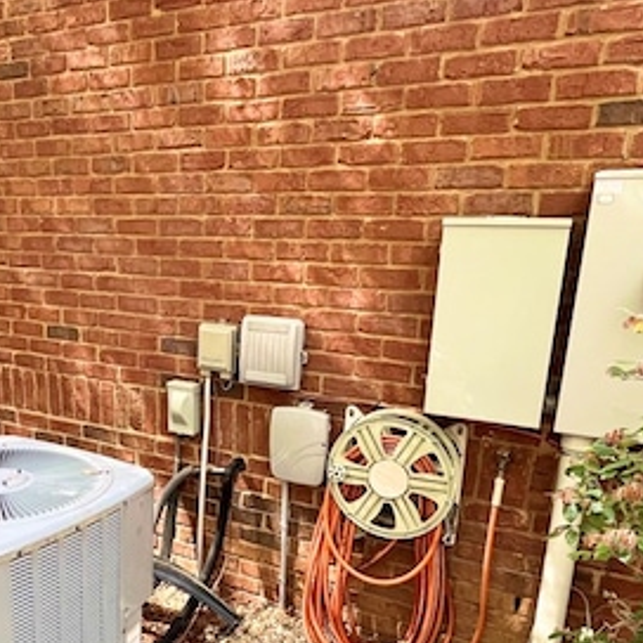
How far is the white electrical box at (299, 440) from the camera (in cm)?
229.9
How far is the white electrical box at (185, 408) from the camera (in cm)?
257.0
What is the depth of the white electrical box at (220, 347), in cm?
238.1
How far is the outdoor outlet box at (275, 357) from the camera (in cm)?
227.0
